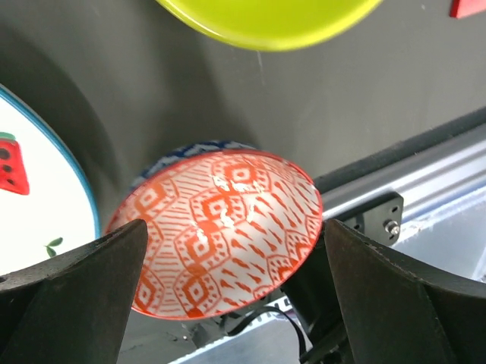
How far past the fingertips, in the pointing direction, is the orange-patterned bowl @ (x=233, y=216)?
About 1.0 inches
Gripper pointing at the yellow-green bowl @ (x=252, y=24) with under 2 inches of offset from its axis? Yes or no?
No
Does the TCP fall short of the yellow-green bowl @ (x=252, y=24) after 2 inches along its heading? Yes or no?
No
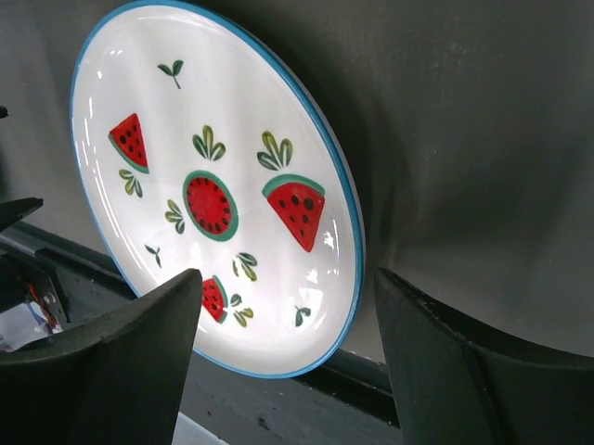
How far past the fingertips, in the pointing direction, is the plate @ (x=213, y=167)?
About 2.4 inches
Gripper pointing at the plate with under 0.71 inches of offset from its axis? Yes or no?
No
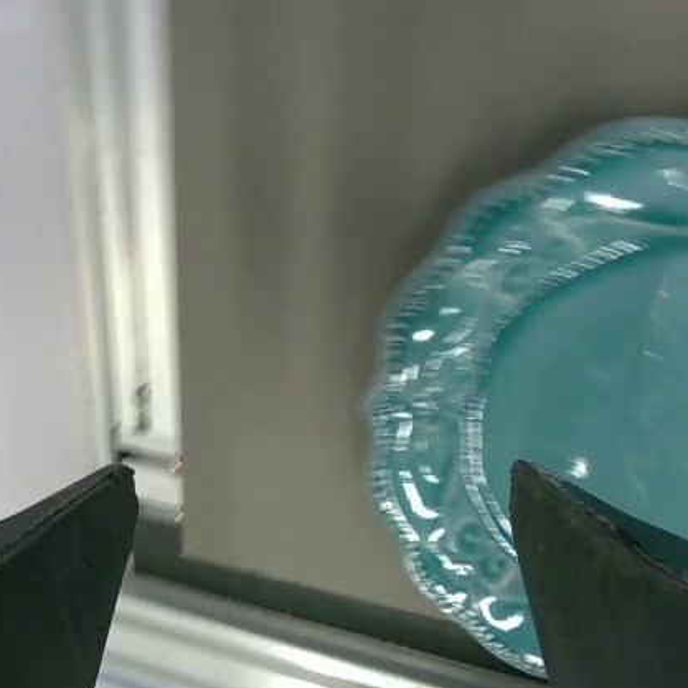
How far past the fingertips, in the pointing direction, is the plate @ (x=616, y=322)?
About 2.8 inches
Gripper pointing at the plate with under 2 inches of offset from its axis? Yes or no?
No
